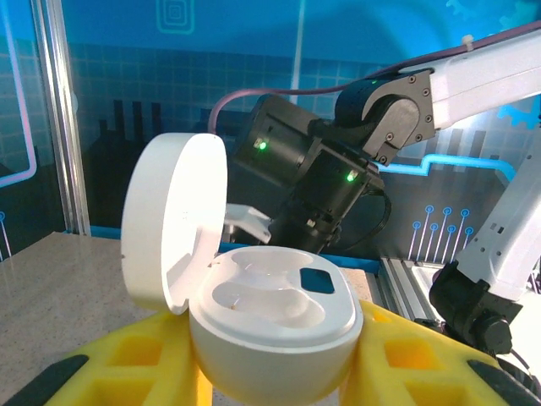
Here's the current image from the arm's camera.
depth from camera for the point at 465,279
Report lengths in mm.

392 mm

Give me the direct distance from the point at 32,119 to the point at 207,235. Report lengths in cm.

74.7 cm

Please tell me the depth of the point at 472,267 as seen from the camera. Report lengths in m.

0.387 m

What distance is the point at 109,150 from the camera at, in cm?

74.5 cm

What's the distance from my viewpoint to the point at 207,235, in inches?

4.0 in

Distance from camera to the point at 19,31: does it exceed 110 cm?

No

